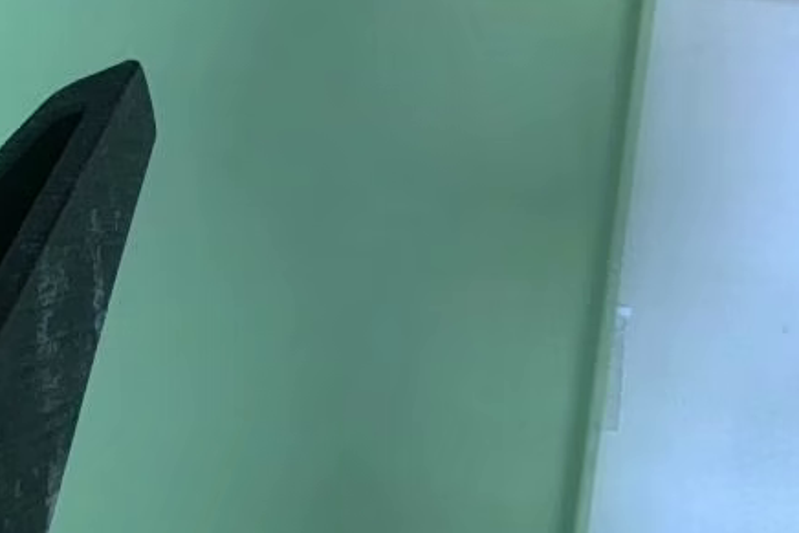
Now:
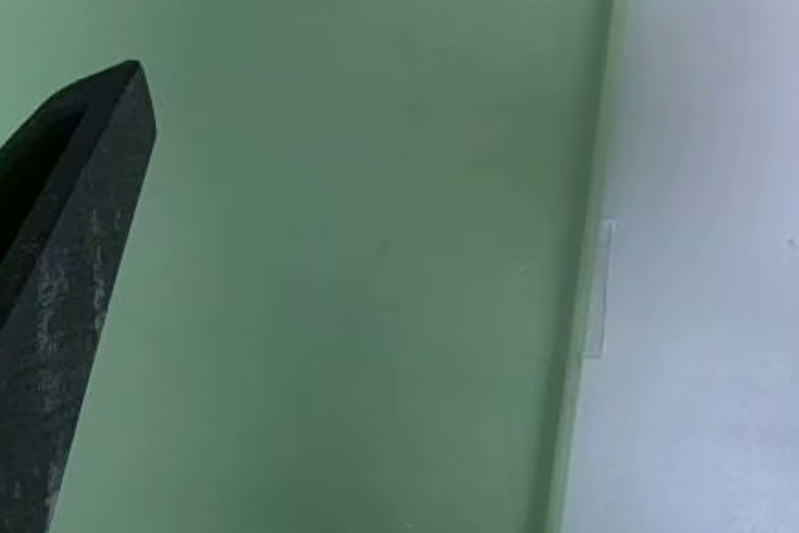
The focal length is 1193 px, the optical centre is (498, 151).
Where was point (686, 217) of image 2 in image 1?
[692, 306]
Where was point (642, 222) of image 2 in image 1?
[653, 310]
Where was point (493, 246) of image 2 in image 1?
[523, 330]
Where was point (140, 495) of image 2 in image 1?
out of view
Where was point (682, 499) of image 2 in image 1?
out of view
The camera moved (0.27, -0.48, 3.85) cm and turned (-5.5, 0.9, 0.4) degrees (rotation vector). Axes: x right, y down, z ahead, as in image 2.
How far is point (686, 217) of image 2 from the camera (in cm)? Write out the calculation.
Match in image 1: (692, 306)
Lens distortion: small
Without the rotation = (692, 306) rotated by (5.5, -0.9, -0.4) degrees = (672, 189)
Shift in y = 189 - 217 = -28 px
Pixels from centre = 189 - 151 = 38 px
Depth = (focal length * move down - pixels from centre * move ahead) / shift = (1193 * (-0.48) - 38 * 3.85) / (-28) = (-572.64 - 146.3) / (-28) = -718.94 / (-28) = 25.7 cm
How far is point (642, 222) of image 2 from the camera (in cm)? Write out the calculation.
Match in image 1: (653, 310)
Lens distortion: small
Without the rotation = (653, 310) rotated by (5.5, -0.9, -0.4) degrees = (633, 193)
Shift in y = 193 - 222 = -29 px
Pixels from centre = 193 - 151 = 42 px
Depth = (focal length * move down - pixels from centre * move ahead) / shift = (1193 * (-0.48) - 42 * 3.85) / (-29) = (-572.64 - 161.7) / (-29) = -734.34 / (-29) = 25.3 cm
